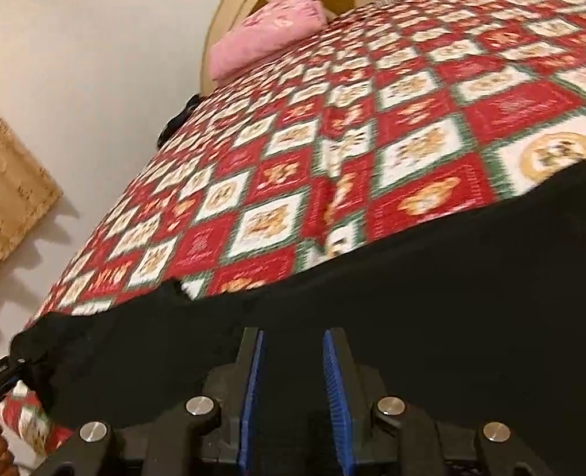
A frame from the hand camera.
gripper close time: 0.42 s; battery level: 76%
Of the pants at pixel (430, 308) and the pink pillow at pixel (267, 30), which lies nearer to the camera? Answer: pants
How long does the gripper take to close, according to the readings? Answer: The gripper close time is 0.42 s.
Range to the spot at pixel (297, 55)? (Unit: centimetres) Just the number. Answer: 109.8
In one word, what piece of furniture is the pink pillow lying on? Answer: Bed
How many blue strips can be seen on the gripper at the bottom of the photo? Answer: Two
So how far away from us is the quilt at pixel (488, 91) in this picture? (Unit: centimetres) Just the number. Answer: 28.7
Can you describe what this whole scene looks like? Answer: A bed is covered with a red, white and green patterned cloth, and a pink pillow lies at the far end. A large piece of black fabric is spread along the near edge. Dark gripper parts with blue edges show at the bottom of the view.
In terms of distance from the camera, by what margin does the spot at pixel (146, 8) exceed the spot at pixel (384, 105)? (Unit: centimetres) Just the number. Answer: 124.9
